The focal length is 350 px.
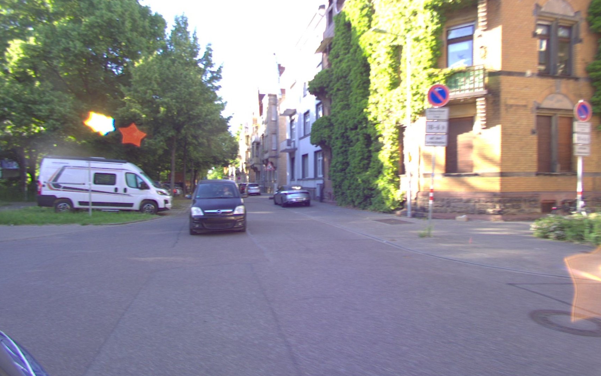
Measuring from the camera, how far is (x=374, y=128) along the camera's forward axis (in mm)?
16673

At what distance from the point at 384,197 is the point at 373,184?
5.80ft

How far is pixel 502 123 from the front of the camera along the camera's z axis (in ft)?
40.3

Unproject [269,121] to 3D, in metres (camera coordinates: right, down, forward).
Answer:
(-3.88, -7.99, 43.45)

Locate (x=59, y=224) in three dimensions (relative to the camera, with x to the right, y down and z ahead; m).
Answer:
(-8.35, 1.22, 12.21)

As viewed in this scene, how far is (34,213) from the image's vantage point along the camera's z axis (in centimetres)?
1384

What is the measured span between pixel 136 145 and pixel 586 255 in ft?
84.3

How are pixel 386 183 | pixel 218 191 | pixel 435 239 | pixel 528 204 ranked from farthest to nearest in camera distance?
pixel 386 183 → pixel 528 204 → pixel 218 191 → pixel 435 239

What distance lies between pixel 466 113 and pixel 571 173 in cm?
453

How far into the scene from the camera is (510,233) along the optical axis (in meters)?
9.20

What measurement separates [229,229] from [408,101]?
848 cm

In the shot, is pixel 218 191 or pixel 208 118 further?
pixel 208 118

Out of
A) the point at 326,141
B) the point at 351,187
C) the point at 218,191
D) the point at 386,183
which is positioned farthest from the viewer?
the point at 326,141

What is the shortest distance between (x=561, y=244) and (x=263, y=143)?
40601mm

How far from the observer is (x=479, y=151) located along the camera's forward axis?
1261 centimetres

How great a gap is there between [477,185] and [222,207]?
9048mm

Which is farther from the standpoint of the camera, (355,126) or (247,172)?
(247,172)

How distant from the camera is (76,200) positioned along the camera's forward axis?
15179mm

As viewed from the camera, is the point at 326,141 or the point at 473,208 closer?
the point at 473,208

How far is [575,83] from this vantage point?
13.0 metres

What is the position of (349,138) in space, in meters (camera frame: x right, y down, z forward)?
(2.75, -2.70, 19.64)

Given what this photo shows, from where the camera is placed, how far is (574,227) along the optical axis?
28.8 ft

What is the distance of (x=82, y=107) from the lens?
21.5 metres
